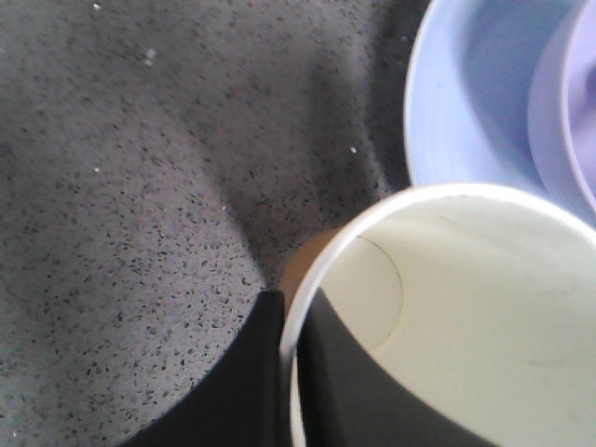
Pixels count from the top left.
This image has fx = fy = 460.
Along the viewing direction, how far away is point [19, 315]? (in mm)
200 millimeters
distance from camera to point [483, 213]? (in mm)
112 millimeters
Is point [539, 64] nearer the camera than point [277, 342] is?
no
Based on this photo, what's the distance between point [277, 342] and point [449, 156]? (in mm)
147 millimeters
Distance from point [483, 213] to point [290, 295]? (in mm)
112 millimeters
Say whether point [452, 261] sits closer to the lens than point [449, 156] does.
yes
